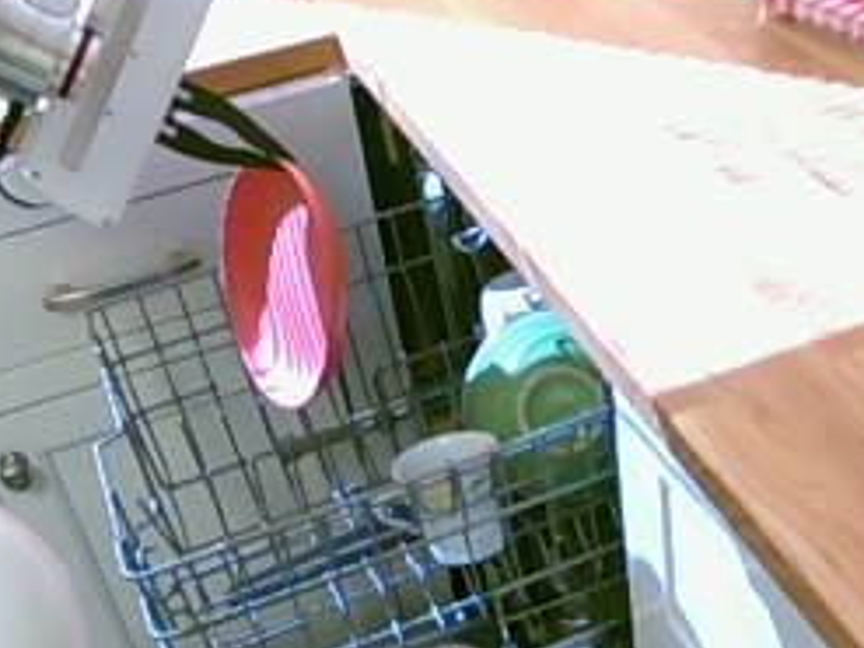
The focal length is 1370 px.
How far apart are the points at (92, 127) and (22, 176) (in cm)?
5.9
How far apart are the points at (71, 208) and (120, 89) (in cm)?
9.1
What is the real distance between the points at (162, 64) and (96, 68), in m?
0.04
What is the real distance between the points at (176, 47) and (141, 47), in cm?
2.4
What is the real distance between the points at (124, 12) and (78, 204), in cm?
13.8
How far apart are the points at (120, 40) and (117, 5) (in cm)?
2.4
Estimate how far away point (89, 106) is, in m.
0.96
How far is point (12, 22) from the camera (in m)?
0.91
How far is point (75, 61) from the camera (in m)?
0.94
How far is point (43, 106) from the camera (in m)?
0.95
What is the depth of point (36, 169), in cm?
95.7
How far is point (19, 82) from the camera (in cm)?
92.9
